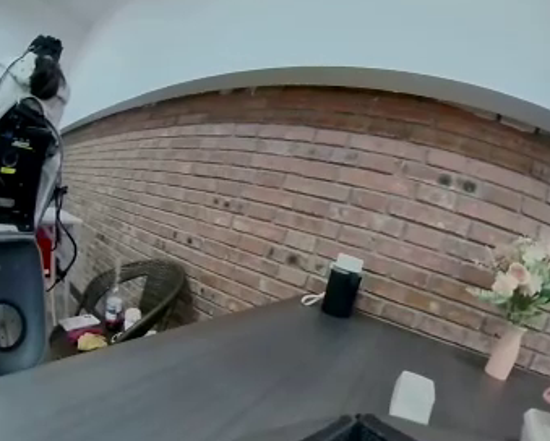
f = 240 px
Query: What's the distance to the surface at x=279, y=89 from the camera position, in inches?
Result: In this image, the depth of the surface at x=279, y=89 is roughly 37.6 inches.
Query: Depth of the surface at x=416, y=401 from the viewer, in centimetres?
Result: The depth of the surface at x=416, y=401 is 18.6 centimetres.
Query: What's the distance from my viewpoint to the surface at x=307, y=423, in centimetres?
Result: The estimated depth of the surface at x=307, y=423 from the camera is 18.7 centimetres.
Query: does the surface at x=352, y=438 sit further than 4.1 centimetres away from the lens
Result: yep
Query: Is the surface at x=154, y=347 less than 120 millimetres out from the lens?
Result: nope
